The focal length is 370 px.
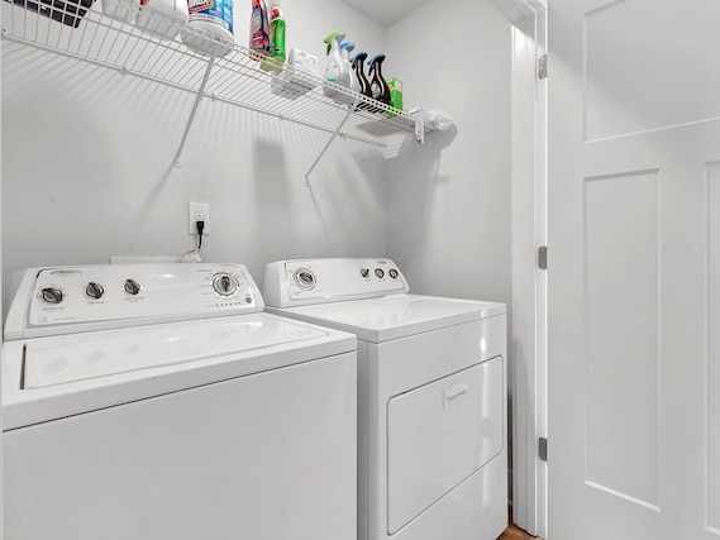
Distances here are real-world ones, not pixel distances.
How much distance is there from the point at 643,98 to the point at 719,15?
267mm

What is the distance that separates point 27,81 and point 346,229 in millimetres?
1410

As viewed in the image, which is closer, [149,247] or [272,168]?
[149,247]

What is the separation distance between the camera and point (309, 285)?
1597 mm

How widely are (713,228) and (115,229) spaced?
2.03 metres

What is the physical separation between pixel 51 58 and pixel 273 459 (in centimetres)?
147

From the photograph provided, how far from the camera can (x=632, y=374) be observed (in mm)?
1314

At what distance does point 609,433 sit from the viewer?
136cm

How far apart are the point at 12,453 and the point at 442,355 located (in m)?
1.05

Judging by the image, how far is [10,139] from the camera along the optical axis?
1.16 metres

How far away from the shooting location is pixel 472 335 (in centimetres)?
136

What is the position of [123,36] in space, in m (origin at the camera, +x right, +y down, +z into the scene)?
(-0.86, -0.85, 1.34)

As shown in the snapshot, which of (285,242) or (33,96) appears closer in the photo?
(33,96)

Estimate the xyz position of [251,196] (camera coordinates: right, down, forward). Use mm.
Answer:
(-509, -343, 1716)

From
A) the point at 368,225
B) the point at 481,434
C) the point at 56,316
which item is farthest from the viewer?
the point at 368,225

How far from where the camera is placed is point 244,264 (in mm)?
1681

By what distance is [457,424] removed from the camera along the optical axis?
4.22 ft

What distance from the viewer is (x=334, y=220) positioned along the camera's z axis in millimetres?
2056

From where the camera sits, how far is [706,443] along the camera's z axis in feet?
3.82

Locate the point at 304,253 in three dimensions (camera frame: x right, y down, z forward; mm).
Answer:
(-291, -86, 1918)

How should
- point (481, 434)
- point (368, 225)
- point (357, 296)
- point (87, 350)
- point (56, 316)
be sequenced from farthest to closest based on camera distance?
point (368, 225)
point (357, 296)
point (481, 434)
point (56, 316)
point (87, 350)

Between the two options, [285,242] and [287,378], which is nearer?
[287,378]

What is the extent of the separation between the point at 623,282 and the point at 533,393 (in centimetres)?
58
